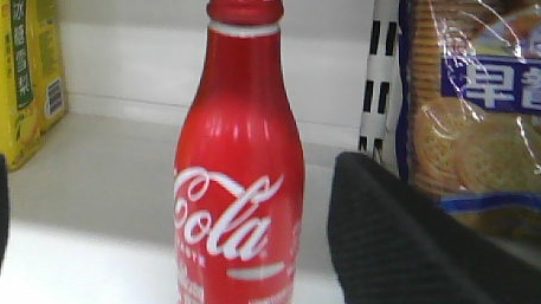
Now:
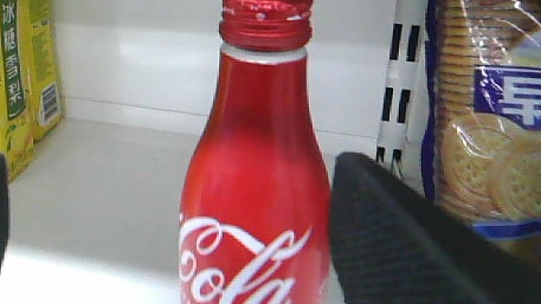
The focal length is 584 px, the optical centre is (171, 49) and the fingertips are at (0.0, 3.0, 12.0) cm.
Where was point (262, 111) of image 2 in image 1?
[241, 77]
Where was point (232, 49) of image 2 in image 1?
[217, 24]
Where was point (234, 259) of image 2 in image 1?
[219, 202]
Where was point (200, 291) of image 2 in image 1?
[191, 233]
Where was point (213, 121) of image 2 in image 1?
[201, 87]
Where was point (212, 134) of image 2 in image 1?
[201, 98]
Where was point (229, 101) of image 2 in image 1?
[214, 69]
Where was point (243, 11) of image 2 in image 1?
out of view
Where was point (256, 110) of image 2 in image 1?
[237, 76]
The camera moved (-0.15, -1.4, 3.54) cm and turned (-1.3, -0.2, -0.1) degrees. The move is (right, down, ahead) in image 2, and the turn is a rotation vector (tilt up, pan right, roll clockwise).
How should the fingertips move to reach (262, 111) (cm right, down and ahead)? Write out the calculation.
In image 1: (241, 77)
Lens distortion: small
Corrected for the turn = (241, 77) rotated by (1.3, 0.2, 0.1) degrees = (243, 64)
Disparity in y = 64 − 111 = -47 px
Pixels from centre = 64 − 49 = 15 px
Depth = (focal length × move down − pixels from centre × move ahead) ÷ disparity = (584 × (-1.4) − 15 × 3.54) ÷ (-47) = (-817.6 − 53.1) ÷ (-47) = -870.7 ÷ (-47) = 18.5 cm
Right of the camera = (x − centre x) × depth ÷ focal length = (262 − 171) × 18.5 ÷ 584 = 2.9 cm
Down from the camera = (y − centre y) × depth ÷ focal length = (111 − 49) × 18.5 ÷ 584 = 2.0 cm
From the fingertips = (right, down, depth) − fingertips = (2.9, 2.0, 18.5) − (0.0, 3.0, 12.0) = (2.9, -1.0, 6.5) cm
Would the fingertips close on that exact spot? no
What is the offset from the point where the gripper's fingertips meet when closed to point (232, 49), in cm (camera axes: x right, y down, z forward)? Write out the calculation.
In image 1: (217, 24)
Lens distortion: small
Corrected for the turn = (217, 24) rotated by (1.3, 0.2, 0.1) degrees = (219, 11)
Disparity in y = 11 − 49 = -38 px
Pixels from centre = 11 − 49 = -38 px
Depth = (focal length × move down − pixels from centre × move ahead) ÷ disparity = (584 × (-1.4) − (-38) × 3.54) ÷ (-38) = (-817.6 − (-134.52)) ÷ (-38) = -683.08 ÷ (-38) = 18.0 cm
Right of the camera = (x − centre x) × depth ÷ focal length = (232 − 171) × 18.0 ÷ 584 = 1.9 cm
Down from the camera = (y − centre y) × depth ÷ focal length = (49 − 49) × 18.0 ÷ 584 = 0.0 cm
From the fingertips = (right, down, depth) − fingertips = (1.9, 0.0, 18.0) − (0.0, 3.0, 12.0) = (1.9, -3.0, 6.0) cm
Would the fingertips close on that exact spot? no
